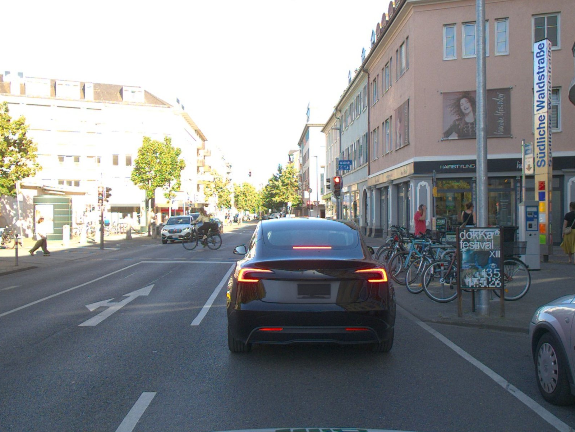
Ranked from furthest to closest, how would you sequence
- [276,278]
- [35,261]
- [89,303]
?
[35,261], [89,303], [276,278]

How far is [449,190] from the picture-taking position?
27.2m

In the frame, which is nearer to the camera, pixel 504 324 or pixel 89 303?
pixel 504 324

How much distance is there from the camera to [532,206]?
14.7 metres

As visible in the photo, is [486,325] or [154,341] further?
[486,325]

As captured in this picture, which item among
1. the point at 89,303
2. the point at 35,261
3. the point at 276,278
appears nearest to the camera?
the point at 276,278

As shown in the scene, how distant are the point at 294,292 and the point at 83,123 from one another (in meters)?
80.2

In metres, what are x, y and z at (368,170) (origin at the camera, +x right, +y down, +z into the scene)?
(5.62, -3.04, 40.28)

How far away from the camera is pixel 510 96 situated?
1024 inches

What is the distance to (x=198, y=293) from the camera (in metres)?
11.4

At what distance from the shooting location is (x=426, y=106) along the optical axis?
27220 millimetres

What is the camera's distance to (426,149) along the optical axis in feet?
89.3

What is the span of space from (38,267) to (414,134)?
17338mm

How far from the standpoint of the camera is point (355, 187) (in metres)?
45.9

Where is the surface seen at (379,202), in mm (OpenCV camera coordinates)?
(5929, -847, 37359)

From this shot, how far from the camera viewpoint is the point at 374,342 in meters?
5.77

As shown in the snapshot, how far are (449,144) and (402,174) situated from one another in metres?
3.41

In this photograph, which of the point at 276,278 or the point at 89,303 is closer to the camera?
the point at 276,278

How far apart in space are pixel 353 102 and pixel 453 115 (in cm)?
2023

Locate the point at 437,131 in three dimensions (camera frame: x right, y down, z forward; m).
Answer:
(7.04, -3.76, 27.06)

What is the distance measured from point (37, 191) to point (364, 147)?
24230mm

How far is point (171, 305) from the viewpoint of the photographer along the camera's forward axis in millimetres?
9914

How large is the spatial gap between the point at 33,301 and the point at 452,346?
784 cm
